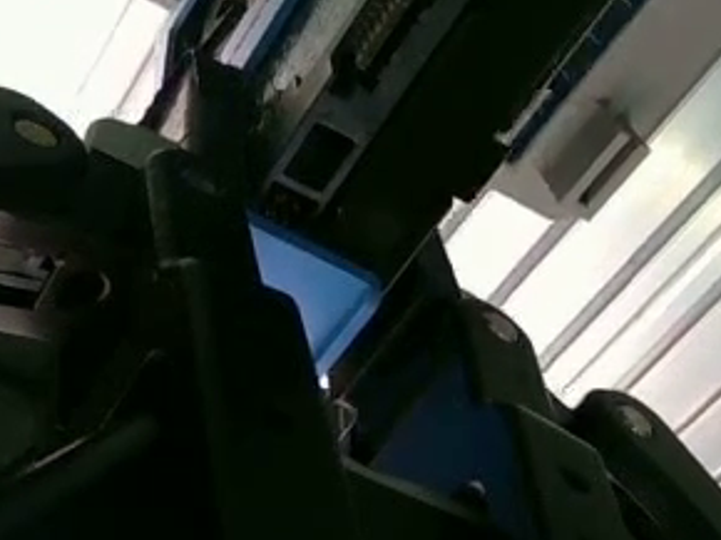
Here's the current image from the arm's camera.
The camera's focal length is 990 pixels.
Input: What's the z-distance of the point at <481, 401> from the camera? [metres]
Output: 0.111 m
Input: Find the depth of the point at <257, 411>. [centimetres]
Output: 8.1 cm
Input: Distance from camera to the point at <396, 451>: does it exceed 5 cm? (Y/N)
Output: Y
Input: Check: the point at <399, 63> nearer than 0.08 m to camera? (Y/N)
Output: N
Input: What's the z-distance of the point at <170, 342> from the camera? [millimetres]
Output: 88 mm
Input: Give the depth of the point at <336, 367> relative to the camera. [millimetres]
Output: 140 mm
